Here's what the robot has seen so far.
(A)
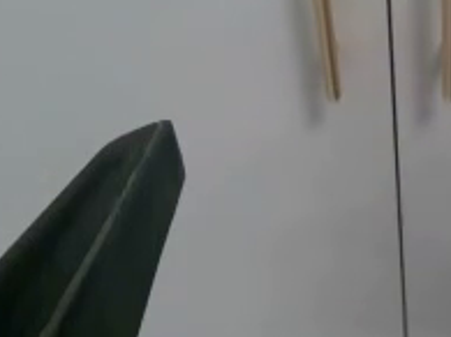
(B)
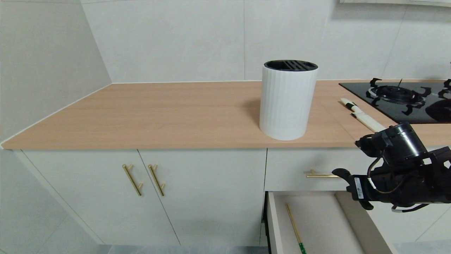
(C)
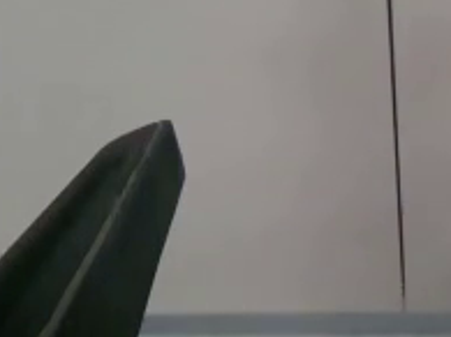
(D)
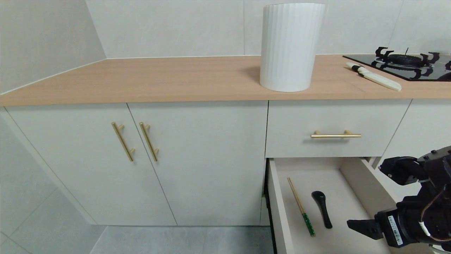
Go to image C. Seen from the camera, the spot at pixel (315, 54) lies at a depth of 0.521 metres.
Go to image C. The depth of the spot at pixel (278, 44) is 0.520 metres.
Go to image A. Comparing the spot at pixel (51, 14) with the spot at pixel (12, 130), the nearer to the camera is the spot at pixel (51, 14).
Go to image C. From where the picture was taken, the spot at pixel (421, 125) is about 0.548 metres away.
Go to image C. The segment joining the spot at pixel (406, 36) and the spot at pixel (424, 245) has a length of 0.226 metres.
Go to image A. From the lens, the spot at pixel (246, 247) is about 0.651 metres away.
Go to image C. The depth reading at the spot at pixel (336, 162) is 0.590 metres.
